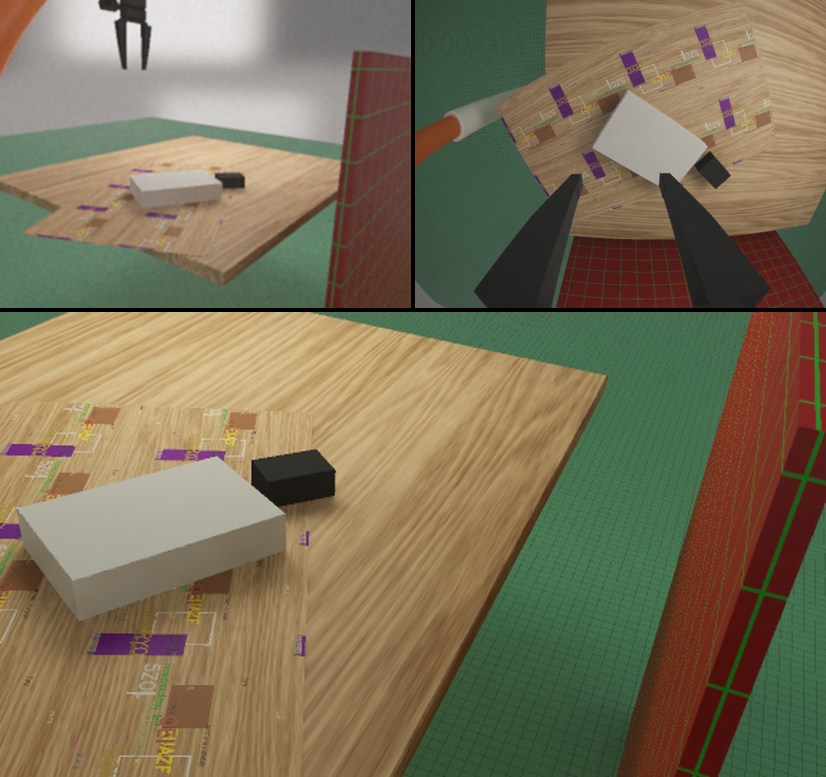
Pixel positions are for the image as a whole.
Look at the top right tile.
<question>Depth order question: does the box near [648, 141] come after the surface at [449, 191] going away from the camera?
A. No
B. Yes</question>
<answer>A.</answer>
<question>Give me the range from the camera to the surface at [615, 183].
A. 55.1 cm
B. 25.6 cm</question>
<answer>A.</answer>
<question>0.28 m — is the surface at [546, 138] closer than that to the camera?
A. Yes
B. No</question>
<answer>B.</answer>
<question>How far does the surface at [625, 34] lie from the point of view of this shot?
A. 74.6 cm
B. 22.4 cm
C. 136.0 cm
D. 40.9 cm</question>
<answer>D.</answer>
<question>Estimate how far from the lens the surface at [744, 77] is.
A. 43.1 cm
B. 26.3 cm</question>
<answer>A.</answer>
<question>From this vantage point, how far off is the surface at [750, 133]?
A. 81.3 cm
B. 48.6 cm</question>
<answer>B.</answer>
